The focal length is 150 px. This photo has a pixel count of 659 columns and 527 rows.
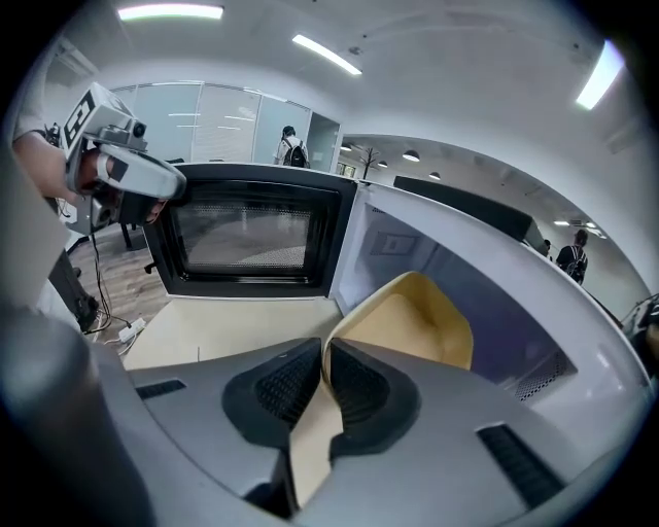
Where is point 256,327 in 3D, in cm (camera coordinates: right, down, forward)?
(-12.7, 11.7, 25.4)

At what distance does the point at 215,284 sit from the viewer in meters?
0.259

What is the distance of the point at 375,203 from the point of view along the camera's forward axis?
0.666 feet

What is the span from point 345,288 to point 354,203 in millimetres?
168

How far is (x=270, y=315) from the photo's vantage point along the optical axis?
0.281 metres

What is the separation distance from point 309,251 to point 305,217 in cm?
6.6

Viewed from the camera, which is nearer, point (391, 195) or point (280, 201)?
point (391, 195)

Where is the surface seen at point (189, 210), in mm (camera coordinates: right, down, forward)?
(-209, -79, 185)

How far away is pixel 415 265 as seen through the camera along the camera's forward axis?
1.268 feet

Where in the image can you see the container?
(411, 318)

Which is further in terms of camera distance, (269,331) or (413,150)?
(413,150)

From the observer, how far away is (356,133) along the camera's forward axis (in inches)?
125.09

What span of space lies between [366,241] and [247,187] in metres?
0.214

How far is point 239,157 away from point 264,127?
2.615 feet

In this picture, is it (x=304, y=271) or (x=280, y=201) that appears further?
(x=304, y=271)

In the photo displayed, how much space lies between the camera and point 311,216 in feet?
0.800

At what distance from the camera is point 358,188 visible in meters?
0.222

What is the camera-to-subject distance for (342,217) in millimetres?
247
